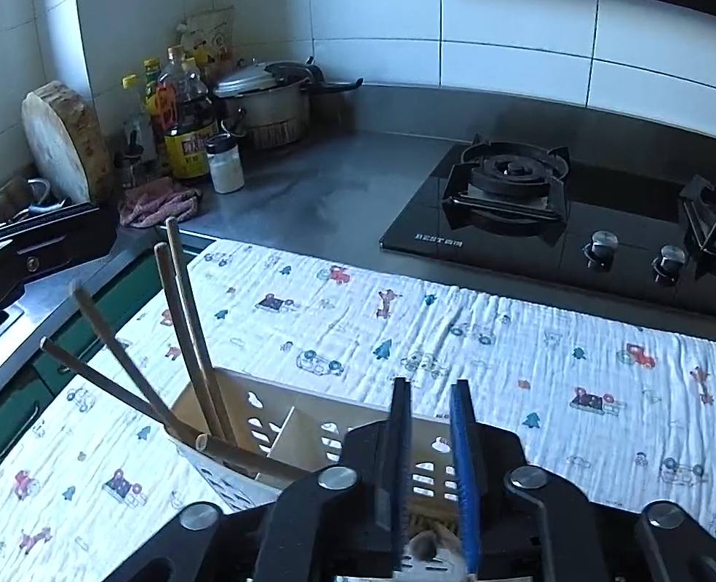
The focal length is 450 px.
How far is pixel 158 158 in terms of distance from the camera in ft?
2.91

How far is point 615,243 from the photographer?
556 mm

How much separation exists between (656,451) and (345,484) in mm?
384

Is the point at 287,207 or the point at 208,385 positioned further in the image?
the point at 287,207

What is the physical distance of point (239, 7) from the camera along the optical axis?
99.9 cm

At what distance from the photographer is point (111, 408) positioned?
43.7 cm

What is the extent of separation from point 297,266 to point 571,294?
36.3 cm

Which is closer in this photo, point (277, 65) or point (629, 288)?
point (629, 288)

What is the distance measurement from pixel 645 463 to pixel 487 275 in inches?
12.81

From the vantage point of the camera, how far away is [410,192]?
0.78 metres

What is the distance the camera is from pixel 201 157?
2.805 feet

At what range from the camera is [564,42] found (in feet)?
2.41

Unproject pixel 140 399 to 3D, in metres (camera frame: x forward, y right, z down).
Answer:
(0.231, -0.127, 0.062)

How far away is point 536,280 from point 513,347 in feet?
0.49

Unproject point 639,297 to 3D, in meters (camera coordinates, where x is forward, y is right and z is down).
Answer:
(0.508, 0.368, 0.010)

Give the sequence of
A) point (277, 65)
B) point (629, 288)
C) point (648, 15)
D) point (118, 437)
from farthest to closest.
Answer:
1. point (277, 65)
2. point (648, 15)
3. point (629, 288)
4. point (118, 437)

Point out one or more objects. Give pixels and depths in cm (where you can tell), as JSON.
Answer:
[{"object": "white slotted utensil holder", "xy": [273, 435]}, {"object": "patterned cloth", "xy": [571, 369], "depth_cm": 41.5}, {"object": "chopping block", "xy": [62, 142], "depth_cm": 69.4}, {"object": "pot", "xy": [267, 105], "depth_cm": 90.5}, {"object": "black gas hob", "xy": [608, 229]}]

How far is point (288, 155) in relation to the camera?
96.4 centimetres
